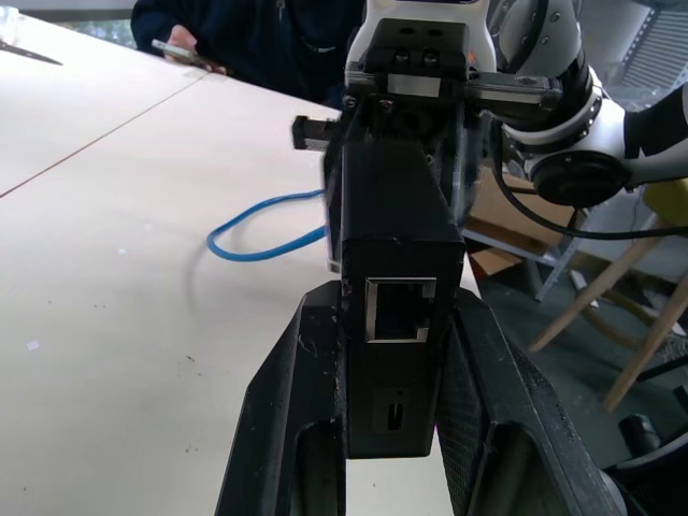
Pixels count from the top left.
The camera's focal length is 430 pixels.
Does point (230, 34) fall at a range of less than 40 centimeters from the camera? (Y/N)
Answer: N
How far is point (386, 83) from where the picture was taken?
Answer: Somewhere near 14.1 centimeters.
how far away is point (424, 133) from the camera in this shot
Answer: That's 14.6 centimeters.
From the camera's point of view, is point (99, 155) more than 20 centimeters away? (Y/N)
Answer: Y
Point (209, 55) vs point (634, 418): how much deeper into the scene is the first?
Answer: Point (209, 55) sits 33.5 centimeters further back.
distance camera point (294, 99)
Answer: Roughly 70.9 centimeters.
What distance separates point (209, 55) from point (424, 133)?
Answer: Somewhere around 83.2 centimeters.
